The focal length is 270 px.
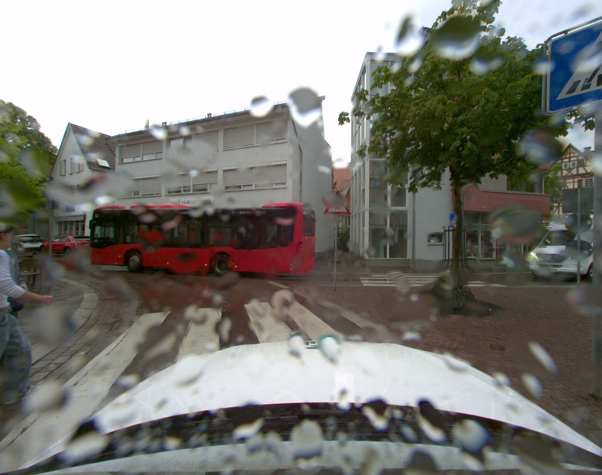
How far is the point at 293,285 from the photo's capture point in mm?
10207

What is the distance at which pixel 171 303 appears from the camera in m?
11.7

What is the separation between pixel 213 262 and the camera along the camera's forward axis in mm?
11314

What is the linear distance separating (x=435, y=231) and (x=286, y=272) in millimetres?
9723

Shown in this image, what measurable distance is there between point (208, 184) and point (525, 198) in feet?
66.8

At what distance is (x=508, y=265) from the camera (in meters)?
16.9

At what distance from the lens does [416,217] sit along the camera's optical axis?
15.1 metres

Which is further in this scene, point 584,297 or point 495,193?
point 495,193

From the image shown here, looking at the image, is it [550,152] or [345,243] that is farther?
[345,243]

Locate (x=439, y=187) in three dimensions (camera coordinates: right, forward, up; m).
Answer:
(4.22, 8.04, 1.49)

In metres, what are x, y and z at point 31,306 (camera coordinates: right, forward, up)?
(-2.48, 2.60, -0.63)

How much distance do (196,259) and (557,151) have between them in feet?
38.9

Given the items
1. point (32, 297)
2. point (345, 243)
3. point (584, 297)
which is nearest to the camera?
point (32, 297)

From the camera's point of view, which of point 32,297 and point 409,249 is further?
point 409,249

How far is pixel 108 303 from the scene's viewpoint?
674 centimetres

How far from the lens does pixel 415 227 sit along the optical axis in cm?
1532

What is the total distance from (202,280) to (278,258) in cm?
342

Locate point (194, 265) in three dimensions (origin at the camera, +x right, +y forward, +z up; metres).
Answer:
(-4.44, 11.56, -1.16)

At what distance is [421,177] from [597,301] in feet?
16.4

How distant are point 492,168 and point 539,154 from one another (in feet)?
2.87

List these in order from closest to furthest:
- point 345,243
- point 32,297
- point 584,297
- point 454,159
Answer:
point 32,297, point 454,159, point 584,297, point 345,243

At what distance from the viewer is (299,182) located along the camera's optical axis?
55.5ft

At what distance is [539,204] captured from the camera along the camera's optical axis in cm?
1639
